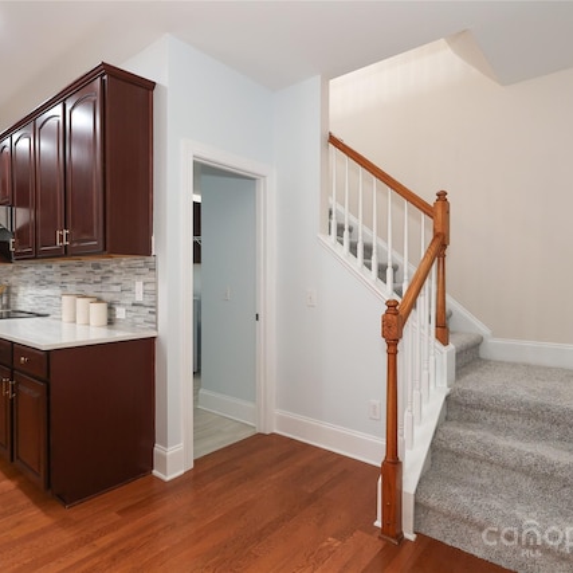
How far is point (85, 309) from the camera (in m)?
2.984
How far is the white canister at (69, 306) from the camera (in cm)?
316.8
